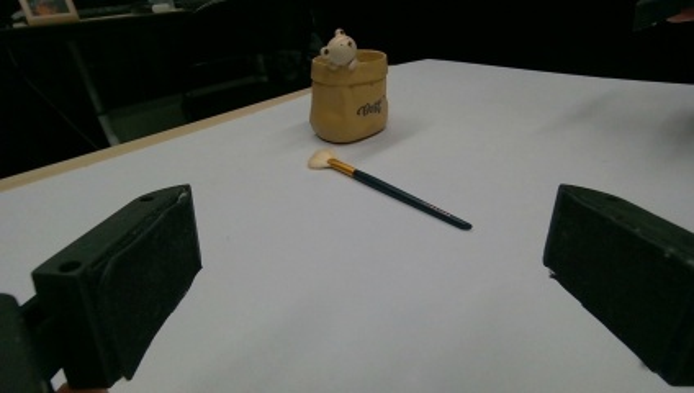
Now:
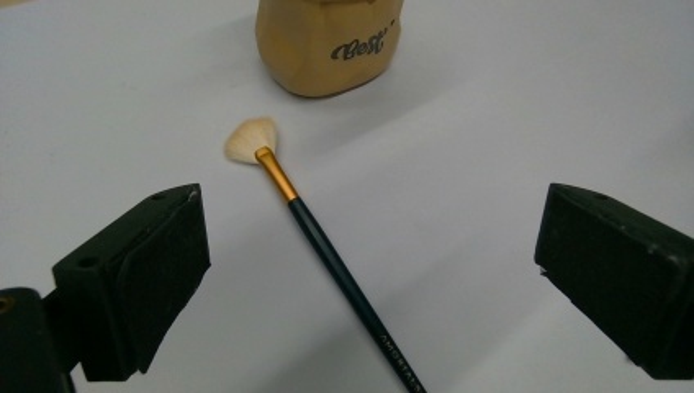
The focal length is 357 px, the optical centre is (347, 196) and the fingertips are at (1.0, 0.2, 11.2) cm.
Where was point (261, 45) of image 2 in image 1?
[313, 123]
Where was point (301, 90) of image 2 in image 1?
[342, 137]
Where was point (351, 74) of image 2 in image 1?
[367, 125]
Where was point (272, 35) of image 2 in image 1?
[323, 111]
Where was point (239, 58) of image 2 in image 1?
[302, 136]
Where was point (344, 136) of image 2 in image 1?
[371, 153]
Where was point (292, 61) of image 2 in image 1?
[335, 120]
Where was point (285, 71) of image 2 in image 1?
[331, 129]
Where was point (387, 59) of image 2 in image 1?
[384, 120]
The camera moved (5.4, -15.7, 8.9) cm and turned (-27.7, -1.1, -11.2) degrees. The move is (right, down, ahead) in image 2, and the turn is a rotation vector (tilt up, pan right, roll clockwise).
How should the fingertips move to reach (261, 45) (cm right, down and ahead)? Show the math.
In image 1: (313, 123)
Lens distortion: small
With the camera's turn undone = (313, 123) rotated by (27.7, 1.1, 11.2) degrees = (351, -101)
Disparity in y = -101 − 45 = -146 px
Pixels from centre = -101 − 196 = -297 px
Depth = (focal length × move down − pixels from centre × move ahead) / disparity = (357 × (-15.7) − (-297) × 8.9) / (-146) = (-5604.9 − (-2643.3)) / (-146) = -2961.6 / (-146) = 20.3 cm
Right of the camera = (x − centre x) × depth / focal length = (261 − 347) × 20.3 / 357 = -4.9 cm
Down from the camera = (y − centre y) × depth / focal length = (45 − 196) × 20.3 / 357 = -8.6 cm
Offset = (right, down, depth) − fingertips = (-4.9, -8.6, 20.3) − (1.0, 0.2, 11.2) = (-5.9, -8.8, 9.1) cm
Is that point where the fingertips would close? no
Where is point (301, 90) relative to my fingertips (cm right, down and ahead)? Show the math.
In image 1: (342, 137)
Lens distortion: small
With the camera's turn undone = (342, 137) rotated by (27.7, 1.1, 11.2) degrees = (383, -72)
Disparity in y = -72 − 90 = -162 px
Pixels from centre = -72 − 196 = -268 px
Depth = (focal length × move down − pixels from centre × move ahead) / disparity = (357 × (-15.7) − (-268) × 8.9) / (-162) = (-5604.9 − (-2385.2)) / (-162) = -3219.7 / (-162) = 19.9 cm
Right of the camera = (x − centre x) × depth / focal length = (301 − 347) × 19.9 / 357 = -2.6 cm
Down from the camera = (y − centre y) × depth / focal length = (90 − 196) × 19.9 / 357 = -5.9 cm
Offset = (right, down, depth) − fingertips = (-2.6, -5.9, 19.9) − (1.0, 0.2, 11.2) = (-3.6, -6.1, 8.7) cm
Is that point where the fingertips would close? no
